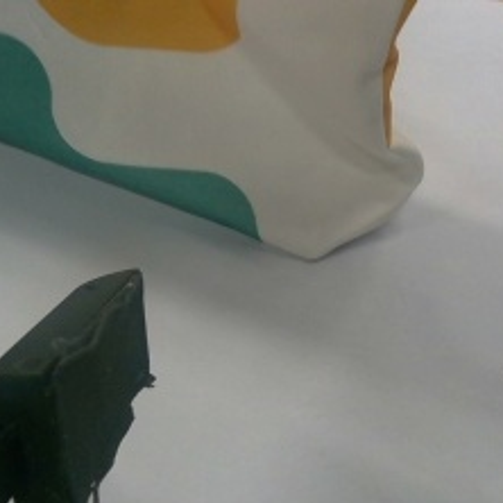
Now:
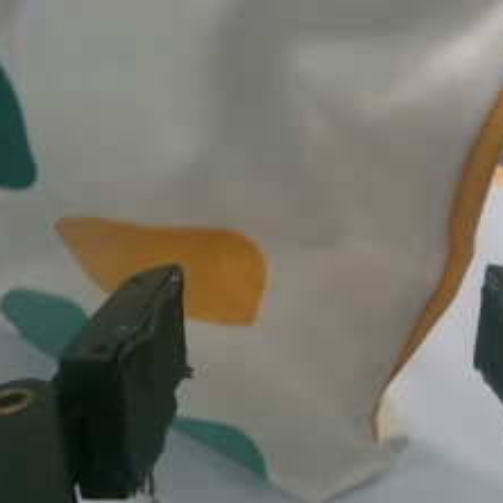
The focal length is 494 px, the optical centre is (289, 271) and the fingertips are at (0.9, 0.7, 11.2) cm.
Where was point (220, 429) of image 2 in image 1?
[200, 180]
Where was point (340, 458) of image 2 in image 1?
[343, 201]
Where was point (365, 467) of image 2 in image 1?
[372, 211]
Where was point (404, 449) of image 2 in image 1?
[416, 186]
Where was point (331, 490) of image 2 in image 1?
[333, 240]
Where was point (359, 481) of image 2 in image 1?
[365, 229]
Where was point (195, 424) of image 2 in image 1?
[170, 179]
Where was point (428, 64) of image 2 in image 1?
out of view
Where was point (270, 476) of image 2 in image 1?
[261, 231]
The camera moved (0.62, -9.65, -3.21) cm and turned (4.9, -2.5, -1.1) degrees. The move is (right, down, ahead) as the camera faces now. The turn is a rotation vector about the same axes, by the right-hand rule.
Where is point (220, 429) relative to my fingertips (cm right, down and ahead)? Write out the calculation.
In image 1: (200, 180)
Lens distortion: small
Without the rotation = (200, 180) rotated by (-4.9, 2.5, 1.1) degrees = (224, 222)
Disparity in y = 222 − 429 = -207 px
Pixels from centre = 222 − 271 = -49 px
Depth = (focal length × move down − pixels from centre × move ahead) ÷ disparity = (494 × (-9.65) − (-49) × (-3.21)) ÷ (-207) = (-4767.1 − 157.29) ÷ (-207) = -4924.39 ÷ (-207) = 23.8 cm
Right of the camera = (x − centre x) × depth ÷ focal length = (220 − 289) × 23.8 ÷ 494 = -3.3 cm
Down from the camera = (y − centre y) × depth ÷ focal length = (429 − 271) × 23.8 ÷ 494 = 7.6 cm
Offset = (right, down, depth) − fingertips = (-3.3, 7.6, 23.8) − (0.9, 0.7, 11.2) = (-4.2, 6.9, 12.6) cm
Between the fingers? no
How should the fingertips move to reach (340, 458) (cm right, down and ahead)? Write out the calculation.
In image 1: (343, 201)
Lens distortion: small
Without the rotation = (343, 201) rotated by (-4.9, 2.5, 1.1) degrees = (365, 245)
Disparity in y = 245 − 458 = -213 px
Pixels from centre = 245 − 271 = -26 px
Depth = (focal length × move down − pixels from centre × move ahead) ÷ disparity = (494 × (-9.65) − (-26) × (-3.21)) ÷ (-213) = (-4767.1 − 83.46) ÷ (-213) = -4850.56 ÷ (-213) = 22.8 cm
Right of the camera = (x − centre x) × depth ÷ focal length = (340 − 289) × 22.8 ÷ 494 = 2.4 cm
Down from the camera = (y − centre y) × depth ÷ focal length = (458 − 271) × 22.8 ÷ 494 = 8.6 cm
Offset = (right, down, depth) − fingertips = (2.4, 8.6, 22.8) − (0.9, 0.7, 11.2) = (1.5, 7.9, 11.6) cm
Between the fingers? no
